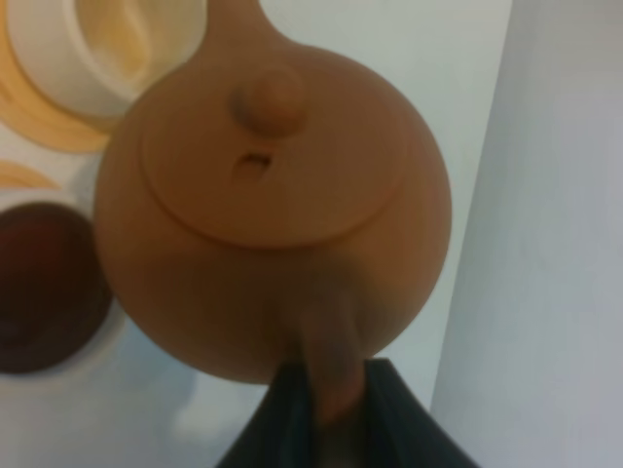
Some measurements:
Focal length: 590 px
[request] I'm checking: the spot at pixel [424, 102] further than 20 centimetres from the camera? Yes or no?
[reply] Yes
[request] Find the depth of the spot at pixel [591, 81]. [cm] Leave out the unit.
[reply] 48.7
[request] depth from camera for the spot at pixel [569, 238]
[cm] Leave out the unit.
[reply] 47.4
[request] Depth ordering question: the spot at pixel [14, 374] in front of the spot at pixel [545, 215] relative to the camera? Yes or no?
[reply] Yes
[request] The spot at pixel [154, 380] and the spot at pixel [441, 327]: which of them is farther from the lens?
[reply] spot at pixel [441, 327]
